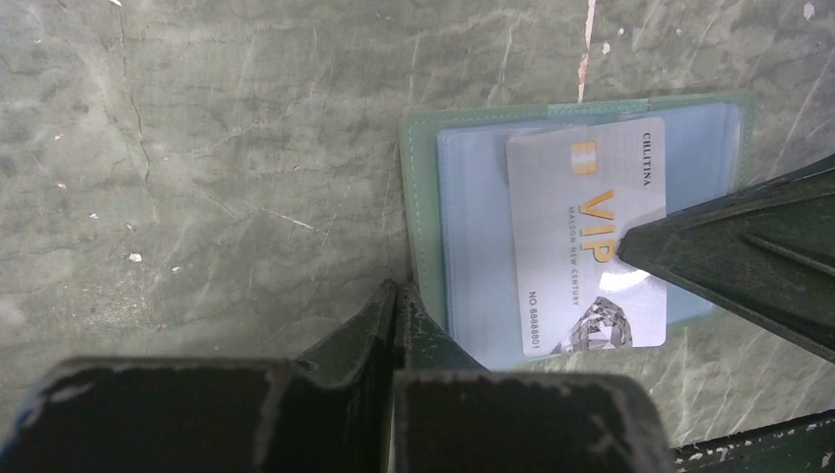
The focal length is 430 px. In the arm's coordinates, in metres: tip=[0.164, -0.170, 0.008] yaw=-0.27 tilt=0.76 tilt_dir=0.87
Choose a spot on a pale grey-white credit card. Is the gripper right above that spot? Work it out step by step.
Pale grey-white credit card: pixel (584, 169)
Going straight down, the gripper lands at: (395, 285)
Offset right in the image ≈ 0.065 m
Offset up in the image ≈ 0.041 m
Image right, in the arm's axes = (cos(yaw), sin(yaw)) = (cos(-0.27), sin(-0.27)) = (0.964, -0.267)
Image up, in the arm's axes = (-sin(yaw), cos(yaw)) = (0.267, 0.964)
Move = offset right × image right + offset up × image up = 0.065 × (0.964, -0.267) + 0.041 × (0.267, 0.964) = (0.074, 0.022) m
Target = tip + move = (0.164, -0.170) + (0.074, 0.022) = (0.238, -0.148) m
Length of the move = √(0.074² + 0.022²) = 0.077 m
Lined up (within 0.02 m)? 0.077 ≥ 0.02, so no
